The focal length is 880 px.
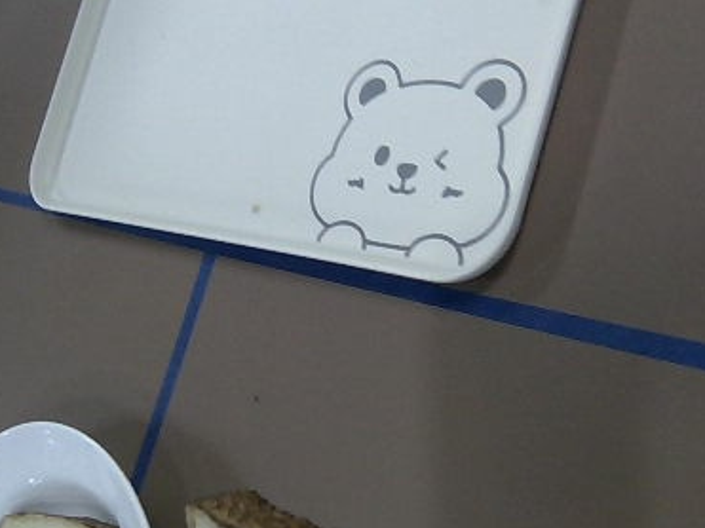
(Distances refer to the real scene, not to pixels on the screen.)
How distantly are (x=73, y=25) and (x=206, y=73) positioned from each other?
0.172 meters

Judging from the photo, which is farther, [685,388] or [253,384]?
[253,384]

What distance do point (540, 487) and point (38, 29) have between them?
53.6cm

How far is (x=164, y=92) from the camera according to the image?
569 mm

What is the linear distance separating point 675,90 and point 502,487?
18.0 cm

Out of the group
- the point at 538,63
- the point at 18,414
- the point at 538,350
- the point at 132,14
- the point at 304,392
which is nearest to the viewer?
the point at 538,350

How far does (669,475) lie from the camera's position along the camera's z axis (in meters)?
0.336

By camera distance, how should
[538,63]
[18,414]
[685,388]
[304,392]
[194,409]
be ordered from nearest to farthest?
[685,388] → [538,63] → [304,392] → [194,409] → [18,414]

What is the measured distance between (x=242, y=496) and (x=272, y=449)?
0.877 ft

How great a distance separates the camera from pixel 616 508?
343 millimetres

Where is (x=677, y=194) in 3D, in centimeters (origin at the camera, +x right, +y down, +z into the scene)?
(13.0, -2.8, 36.4)

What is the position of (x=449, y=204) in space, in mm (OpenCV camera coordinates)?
(45, -28, 420)

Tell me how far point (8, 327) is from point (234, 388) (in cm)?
22.6

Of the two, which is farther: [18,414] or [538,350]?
[18,414]

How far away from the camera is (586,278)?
0.375 m

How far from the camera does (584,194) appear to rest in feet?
1.265

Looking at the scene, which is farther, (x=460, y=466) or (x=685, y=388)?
(x=460, y=466)

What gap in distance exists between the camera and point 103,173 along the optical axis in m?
0.583

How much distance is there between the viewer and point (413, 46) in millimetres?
461

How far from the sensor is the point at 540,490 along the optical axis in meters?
0.361

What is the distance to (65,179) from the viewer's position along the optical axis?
607 millimetres

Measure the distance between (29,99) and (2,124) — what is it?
0.111 feet

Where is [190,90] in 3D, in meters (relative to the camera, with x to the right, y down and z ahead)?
(-0.102, -0.110, 0.554)
